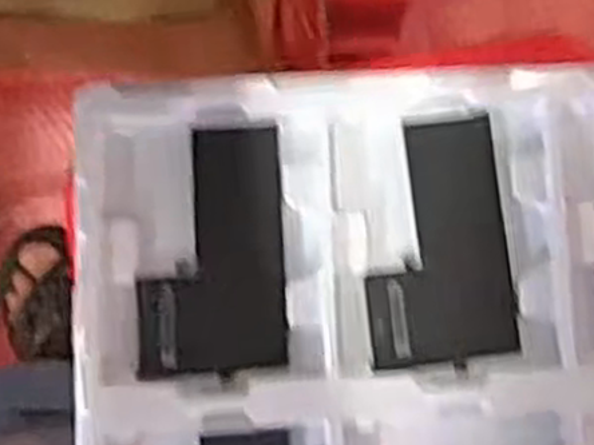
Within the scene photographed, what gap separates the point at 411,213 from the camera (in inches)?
18.33

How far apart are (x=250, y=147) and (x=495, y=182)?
0.364 feet

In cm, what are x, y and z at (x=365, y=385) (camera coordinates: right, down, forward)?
(3.0, 7.0, 45.5)

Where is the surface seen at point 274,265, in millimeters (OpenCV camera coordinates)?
(-10, 19, 463)

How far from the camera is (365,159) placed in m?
0.46

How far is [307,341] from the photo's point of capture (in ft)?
1.50

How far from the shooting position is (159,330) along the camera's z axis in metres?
0.46

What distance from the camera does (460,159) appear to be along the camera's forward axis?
0.47 m

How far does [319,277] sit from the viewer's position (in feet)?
1.50

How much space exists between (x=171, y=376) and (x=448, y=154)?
156mm

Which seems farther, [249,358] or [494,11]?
[494,11]

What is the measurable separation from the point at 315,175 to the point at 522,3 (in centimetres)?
57.3

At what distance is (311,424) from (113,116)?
15.9cm

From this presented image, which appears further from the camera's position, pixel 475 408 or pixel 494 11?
pixel 494 11

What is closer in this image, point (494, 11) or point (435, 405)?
point (435, 405)

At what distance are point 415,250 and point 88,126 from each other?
6.04 inches

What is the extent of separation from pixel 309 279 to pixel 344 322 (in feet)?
0.08

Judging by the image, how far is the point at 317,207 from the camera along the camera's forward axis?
460 millimetres

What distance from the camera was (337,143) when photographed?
1.516ft

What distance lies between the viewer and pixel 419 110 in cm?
46.5

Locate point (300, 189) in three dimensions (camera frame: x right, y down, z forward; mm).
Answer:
(2, -15, 463)
